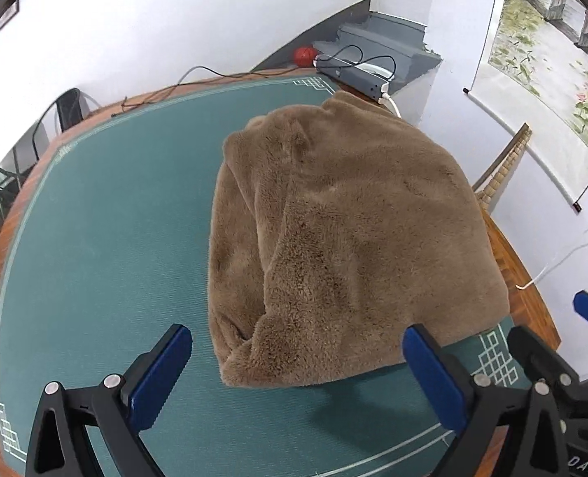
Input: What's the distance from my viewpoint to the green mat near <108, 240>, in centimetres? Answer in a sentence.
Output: From the lens, the green mat near <108, 240> is about 25.7 cm away.
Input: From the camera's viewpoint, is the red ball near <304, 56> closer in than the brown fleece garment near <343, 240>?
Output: No
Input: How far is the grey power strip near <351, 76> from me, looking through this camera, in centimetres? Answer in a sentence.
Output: Seen from the camera, the grey power strip near <351, 76> lies at a depth of 54.3 cm.
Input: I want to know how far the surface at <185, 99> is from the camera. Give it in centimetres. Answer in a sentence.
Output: In this image, the depth of the surface at <185, 99> is roughly 51.8 cm.
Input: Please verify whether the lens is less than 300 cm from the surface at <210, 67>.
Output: Yes
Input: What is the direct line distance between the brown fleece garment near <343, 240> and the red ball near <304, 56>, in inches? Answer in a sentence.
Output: The actual distance between the brown fleece garment near <343, 240> and the red ball near <304, 56> is close to 85.0 in.
